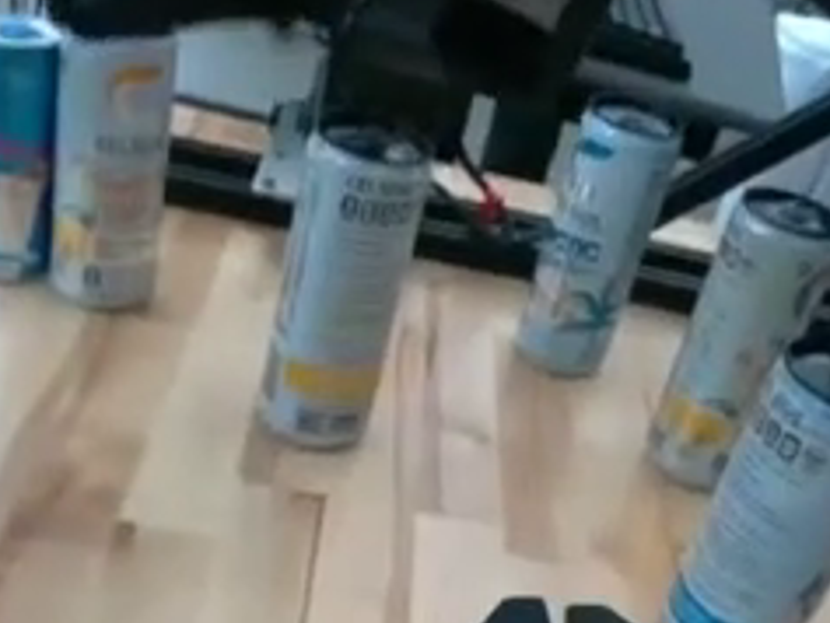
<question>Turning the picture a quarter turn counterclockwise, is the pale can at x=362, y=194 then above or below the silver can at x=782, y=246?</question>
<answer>Below</answer>
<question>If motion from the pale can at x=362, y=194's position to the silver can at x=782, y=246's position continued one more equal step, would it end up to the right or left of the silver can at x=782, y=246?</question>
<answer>Right</answer>
